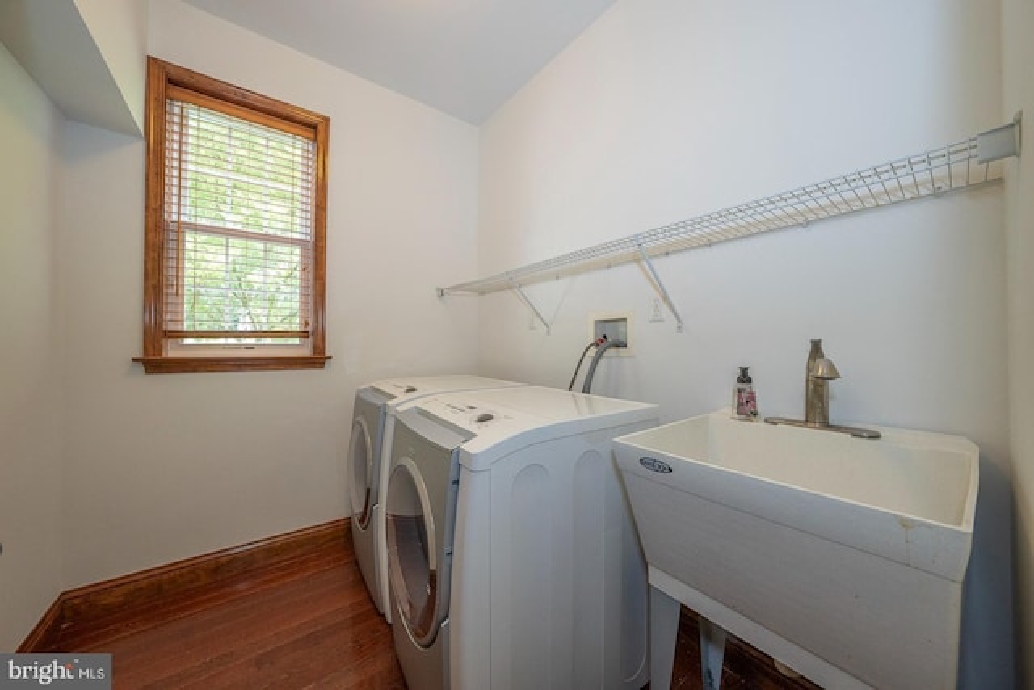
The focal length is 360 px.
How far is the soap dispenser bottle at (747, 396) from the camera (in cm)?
111.8
